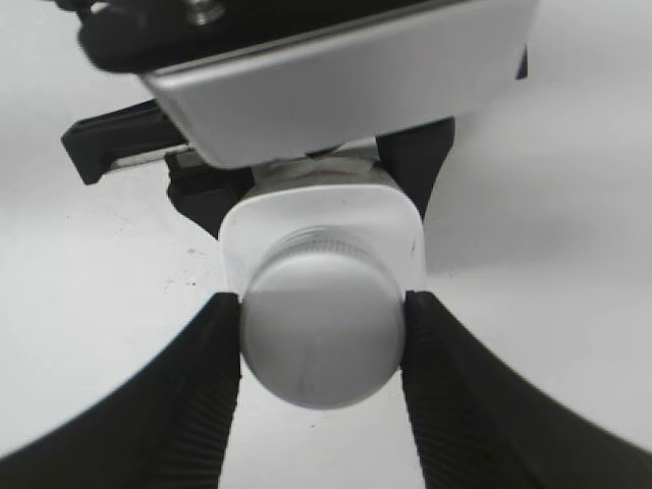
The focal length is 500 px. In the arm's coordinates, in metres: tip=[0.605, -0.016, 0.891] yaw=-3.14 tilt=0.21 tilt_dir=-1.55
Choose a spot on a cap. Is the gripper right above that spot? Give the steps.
Cap: at (321, 341)
Spot straight below the gripper: (323, 330)
Offset right in the image ~ -0.001 m
Offset up in the image ~ 0.003 m
Image right, in the arm's axes = (cos(yaw), sin(yaw)) = (cos(-3.14), sin(-3.14)) = (-1.000, -0.002)
Image up, in the arm's axes = (-sin(yaw), cos(yaw)) = (0.002, -1.000)
Move = offset right * image right + offset up * image up = -0.001 * (-1.000, -0.002) + 0.003 * (0.002, -1.000) = (0.001, -0.003) m
Target = tip + move = (0.605, -0.016) + (0.001, -0.003) = (0.606, -0.019) m
Length of the move = sqrt(0.001**2 + (-0.003)**2) = 0.003 m
Lined up (within 0.02 m)? 0.003 < 0.02, so yes
